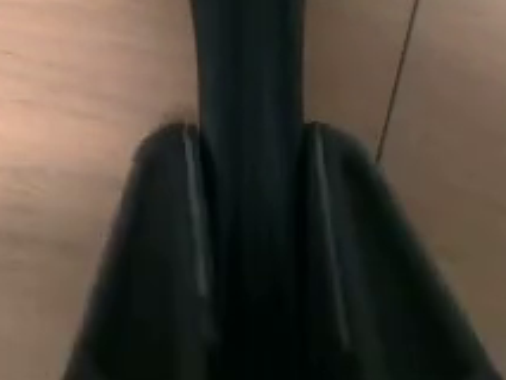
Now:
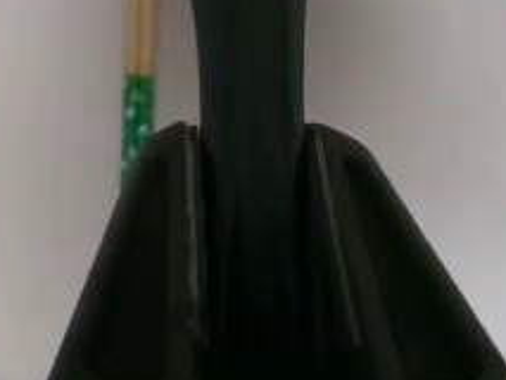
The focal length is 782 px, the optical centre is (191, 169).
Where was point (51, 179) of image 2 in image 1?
out of view
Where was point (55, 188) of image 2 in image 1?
out of view
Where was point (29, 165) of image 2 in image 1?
out of view
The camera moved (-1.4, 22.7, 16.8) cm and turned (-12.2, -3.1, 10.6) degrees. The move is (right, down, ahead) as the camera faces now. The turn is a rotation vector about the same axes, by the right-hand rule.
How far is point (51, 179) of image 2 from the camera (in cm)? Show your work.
Match in image 1: out of view, so can't triangulate
Depth by eye ≈ 36.1 cm
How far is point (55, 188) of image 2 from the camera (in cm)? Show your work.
Match in image 1: out of view, so can't triangulate
Depth by eye ≈ 36.1 cm
